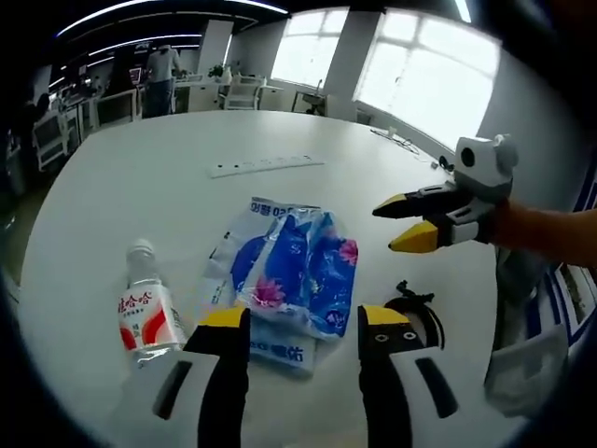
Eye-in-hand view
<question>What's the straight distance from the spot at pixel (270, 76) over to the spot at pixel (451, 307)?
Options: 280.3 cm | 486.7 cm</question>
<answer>486.7 cm</answer>
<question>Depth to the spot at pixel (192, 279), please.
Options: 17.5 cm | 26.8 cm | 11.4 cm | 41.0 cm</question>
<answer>17.5 cm</answer>
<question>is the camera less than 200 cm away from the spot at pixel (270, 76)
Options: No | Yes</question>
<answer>No</answer>
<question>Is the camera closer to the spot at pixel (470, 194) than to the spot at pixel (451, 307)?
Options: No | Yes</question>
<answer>Yes</answer>
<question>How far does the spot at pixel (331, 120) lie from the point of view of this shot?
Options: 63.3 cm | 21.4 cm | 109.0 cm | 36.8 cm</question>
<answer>109.0 cm</answer>
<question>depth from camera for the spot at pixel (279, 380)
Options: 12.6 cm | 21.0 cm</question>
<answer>12.6 cm</answer>
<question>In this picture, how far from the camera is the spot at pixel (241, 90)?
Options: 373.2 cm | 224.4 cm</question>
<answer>224.4 cm</answer>
